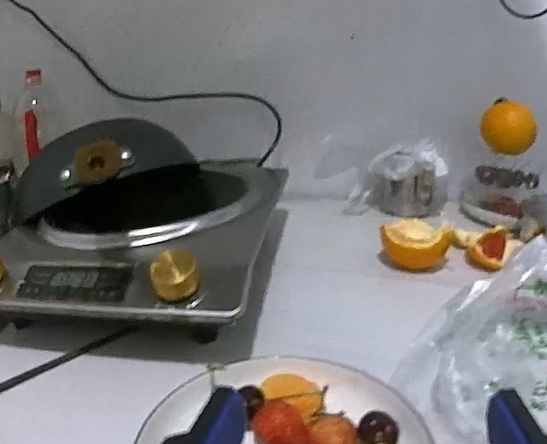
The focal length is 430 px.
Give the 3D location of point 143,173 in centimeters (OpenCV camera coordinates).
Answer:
(-16.3, -6.3, 51.5)

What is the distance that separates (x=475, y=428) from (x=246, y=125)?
62.2cm

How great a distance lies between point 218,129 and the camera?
758 millimetres

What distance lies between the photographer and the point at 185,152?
60.7cm

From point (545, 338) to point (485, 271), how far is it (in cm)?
15.8

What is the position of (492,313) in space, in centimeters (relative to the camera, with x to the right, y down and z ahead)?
(19.4, 7.9, 34.0)

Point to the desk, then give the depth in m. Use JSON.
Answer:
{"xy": [338, 298], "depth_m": 0.452}

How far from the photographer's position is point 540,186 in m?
0.763

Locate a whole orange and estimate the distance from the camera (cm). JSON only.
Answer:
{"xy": [507, 126], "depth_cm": 58.8}

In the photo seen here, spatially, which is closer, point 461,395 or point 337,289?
point 461,395

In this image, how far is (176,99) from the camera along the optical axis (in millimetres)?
742

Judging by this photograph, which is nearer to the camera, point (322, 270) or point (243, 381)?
point (243, 381)

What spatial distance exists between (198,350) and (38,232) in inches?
9.60

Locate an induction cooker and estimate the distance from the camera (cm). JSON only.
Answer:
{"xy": [121, 256], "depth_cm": 38.8}

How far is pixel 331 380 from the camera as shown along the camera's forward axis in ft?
0.960

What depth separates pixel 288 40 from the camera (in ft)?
2.314

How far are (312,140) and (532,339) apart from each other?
0.518m

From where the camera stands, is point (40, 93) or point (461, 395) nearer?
point (461, 395)

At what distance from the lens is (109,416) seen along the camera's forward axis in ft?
0.971

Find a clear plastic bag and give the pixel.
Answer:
(534, 340)

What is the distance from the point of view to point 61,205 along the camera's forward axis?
0.475 metres
